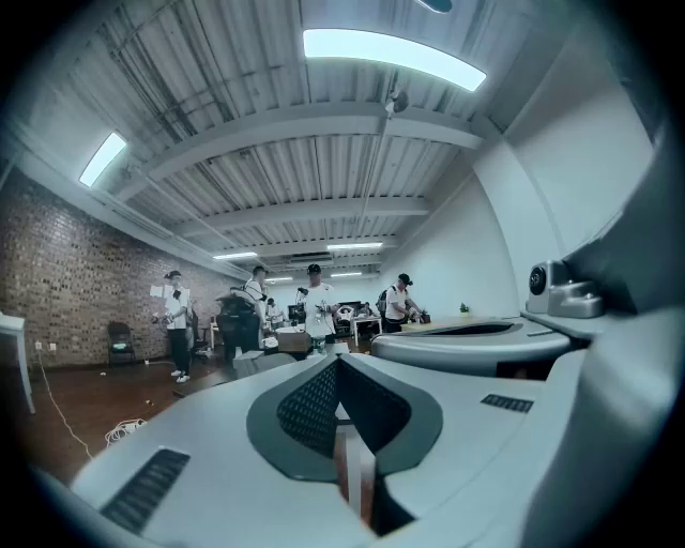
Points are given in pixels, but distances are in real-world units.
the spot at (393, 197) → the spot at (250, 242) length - 3.77 m
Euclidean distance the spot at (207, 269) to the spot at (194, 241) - 0.92 m
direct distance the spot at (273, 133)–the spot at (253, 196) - 1.56 m
